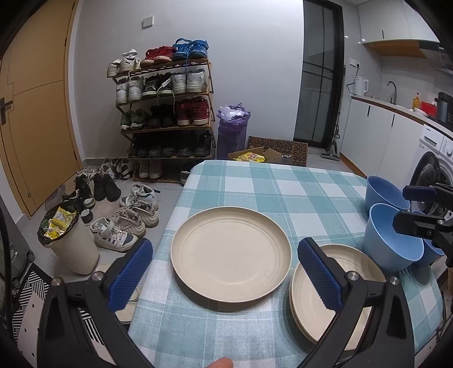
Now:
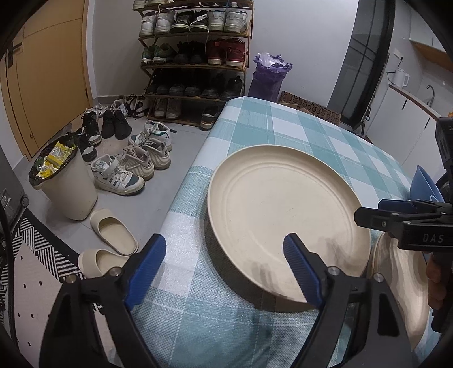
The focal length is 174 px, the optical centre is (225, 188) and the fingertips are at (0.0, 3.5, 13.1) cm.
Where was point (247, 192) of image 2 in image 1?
[198, 243]
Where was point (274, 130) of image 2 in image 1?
[225, 190]
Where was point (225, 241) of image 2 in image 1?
[183, 275]
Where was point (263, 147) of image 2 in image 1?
[211, 210]
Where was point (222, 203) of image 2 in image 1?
[181, 253]
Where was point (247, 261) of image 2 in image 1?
[197, 283]
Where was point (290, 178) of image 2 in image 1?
[232, 228]
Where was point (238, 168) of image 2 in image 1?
[192, 227]
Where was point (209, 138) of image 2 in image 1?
[176, 207]
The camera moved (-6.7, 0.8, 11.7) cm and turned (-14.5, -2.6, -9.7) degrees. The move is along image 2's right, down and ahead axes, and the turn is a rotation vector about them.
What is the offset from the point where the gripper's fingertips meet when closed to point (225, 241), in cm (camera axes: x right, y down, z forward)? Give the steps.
Match in image 1: (183, 275)
Lens distortion: too large to triangulate
Depth ≈ 13.6 cm
Right of the camera ≈ 0.0 cm
Down from the camera ≈ 4.3 cm
From the fingertips = (right, down, depth) − fingertips = (0.0, 4.3, 13.6) − (0.0, 3.5, 13.1) = (0.0, 0.8, 0.5) cm
Between the fingers? yes
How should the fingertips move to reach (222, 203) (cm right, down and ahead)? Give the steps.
Match in image 1: (181, 253)
Lens distortion: too large to triangulate
Depth ≈ 16.8 cm
Right of the camera = (x − centre x) × depth / focal length = (222 − 225) × 16.8 / 174 = -0.3 cm
Down from the camera = (y − centre y) × depth / focal length = (203 − 188) × 16.8 / 174 = 1.4 cm
From the fingertips = (right, down, depth) − fingertips = (-0.3, 1.4, 16.8) − (0.0, 3.5, 13.1) = (-0.3, -2.1, 3.7) cm
Between the fingers? no
